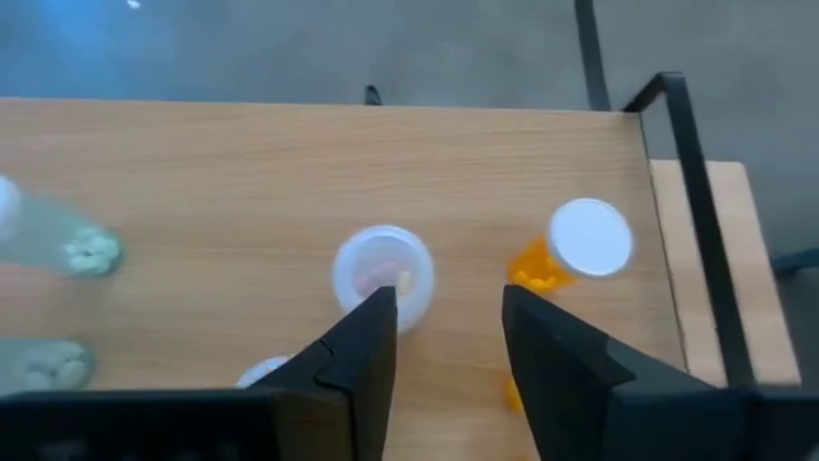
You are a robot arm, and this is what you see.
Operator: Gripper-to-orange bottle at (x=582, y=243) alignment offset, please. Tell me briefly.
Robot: Shift it 0.041m right and 0.006m up.
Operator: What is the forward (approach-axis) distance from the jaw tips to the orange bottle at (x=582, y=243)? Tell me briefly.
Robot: Something like 0.025m.
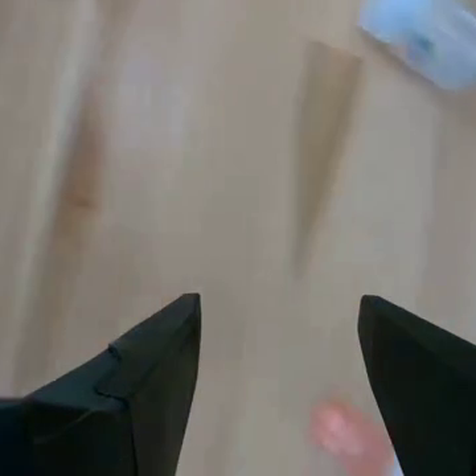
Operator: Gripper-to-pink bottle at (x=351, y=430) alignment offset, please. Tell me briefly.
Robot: Shift it 0.039m right and 0.102m down.
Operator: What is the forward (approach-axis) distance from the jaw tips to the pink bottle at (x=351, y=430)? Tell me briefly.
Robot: Something like 0.067m.
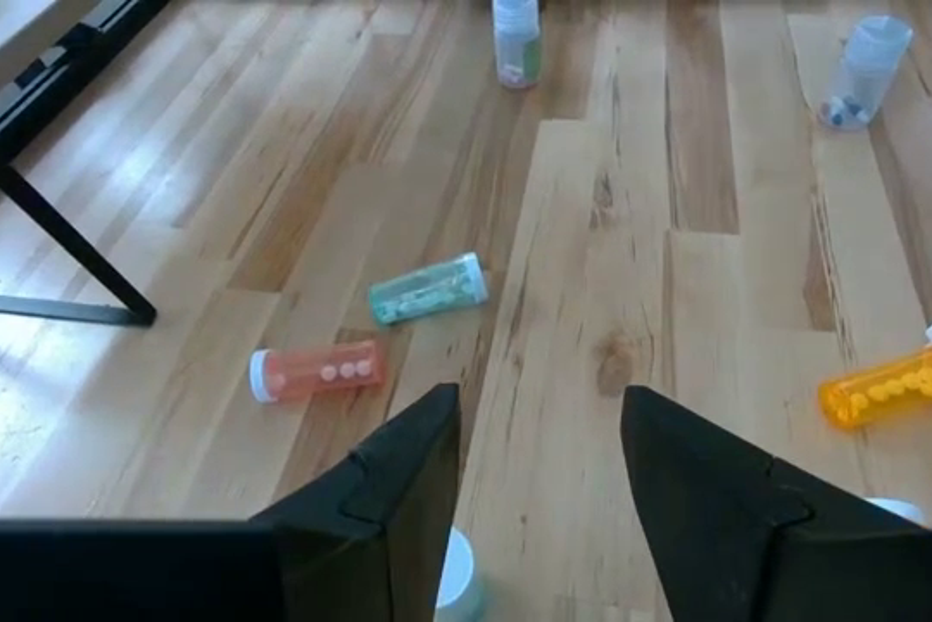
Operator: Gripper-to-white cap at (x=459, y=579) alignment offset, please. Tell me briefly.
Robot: Shift it 0.023m left and 0.084m down.
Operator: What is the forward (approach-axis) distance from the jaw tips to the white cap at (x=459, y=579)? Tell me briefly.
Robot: Something like 0.041m.
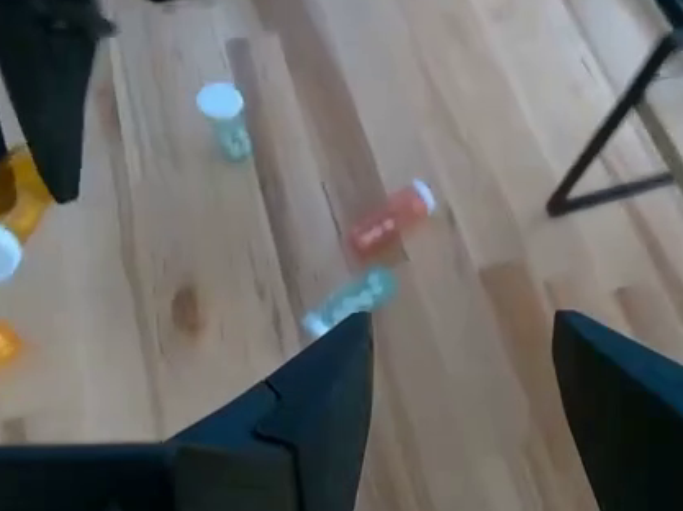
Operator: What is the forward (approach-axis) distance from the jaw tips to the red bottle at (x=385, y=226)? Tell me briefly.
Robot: Something like 0.269m.
